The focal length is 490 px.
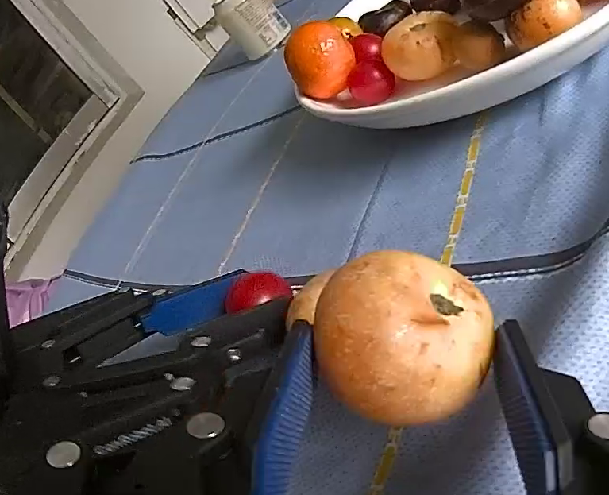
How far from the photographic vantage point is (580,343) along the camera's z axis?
4.79 inches

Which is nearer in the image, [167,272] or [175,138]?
[167,272]

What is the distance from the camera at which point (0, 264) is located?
0.158 meters

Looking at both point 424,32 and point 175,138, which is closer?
point 424,32

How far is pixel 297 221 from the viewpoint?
10.97 inches

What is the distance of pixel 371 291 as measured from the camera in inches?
4.33

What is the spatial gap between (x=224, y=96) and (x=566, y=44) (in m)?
0.443

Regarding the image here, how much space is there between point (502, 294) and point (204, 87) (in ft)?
1.850

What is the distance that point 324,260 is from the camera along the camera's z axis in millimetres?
240

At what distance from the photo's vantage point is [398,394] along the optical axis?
10.3cm

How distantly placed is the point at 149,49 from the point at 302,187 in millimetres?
1428

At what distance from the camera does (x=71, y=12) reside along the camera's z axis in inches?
50.69

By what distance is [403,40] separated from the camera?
24.3cm

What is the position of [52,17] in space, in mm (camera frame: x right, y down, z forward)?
(-861, -707, 1311)

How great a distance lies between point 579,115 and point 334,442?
0.171 meters

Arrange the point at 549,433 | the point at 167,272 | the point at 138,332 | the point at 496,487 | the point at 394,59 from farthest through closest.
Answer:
the point at 167,272 > the point at 394,59 > the point at 138,332 > the point at 496,487 > the point at 549,433

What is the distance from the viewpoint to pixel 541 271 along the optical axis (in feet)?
0.511

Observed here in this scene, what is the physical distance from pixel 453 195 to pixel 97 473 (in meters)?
0.180

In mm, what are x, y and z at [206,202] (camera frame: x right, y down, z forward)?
(-79, -35, 386)

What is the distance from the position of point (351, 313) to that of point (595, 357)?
0.073 m

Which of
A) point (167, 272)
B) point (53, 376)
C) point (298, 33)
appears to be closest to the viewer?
point (53, 376)

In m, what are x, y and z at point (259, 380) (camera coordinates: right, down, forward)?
(-0.010, 0.027, 0.098)

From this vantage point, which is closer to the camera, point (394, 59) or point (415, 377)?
point (415, 377)
